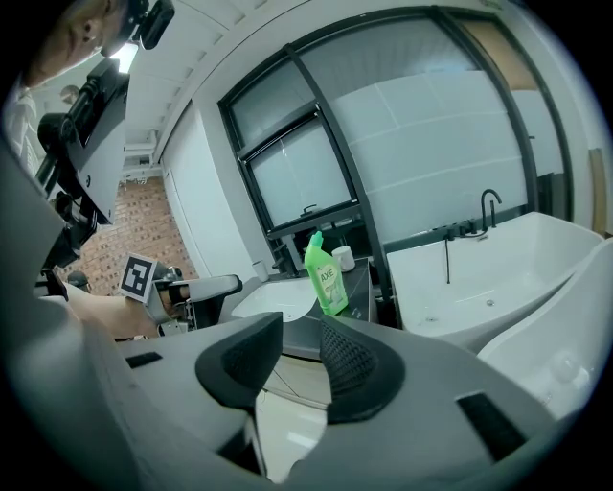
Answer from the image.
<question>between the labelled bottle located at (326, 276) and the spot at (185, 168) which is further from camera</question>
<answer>The spot at (185, 168).</answer>
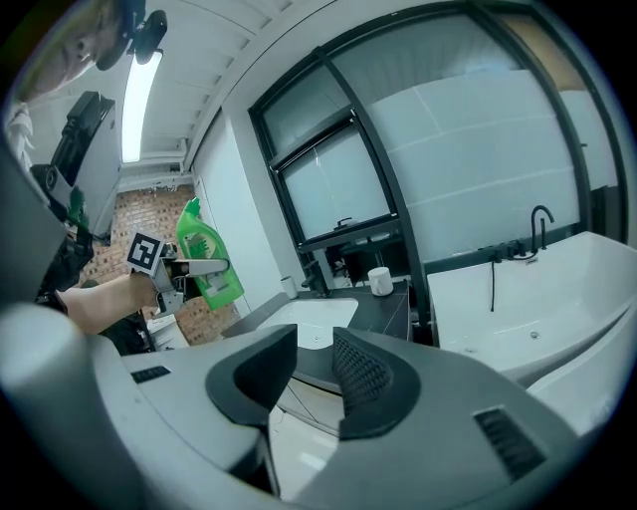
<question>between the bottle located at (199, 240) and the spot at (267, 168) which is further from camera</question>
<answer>The spot at (267, 168).</answer>
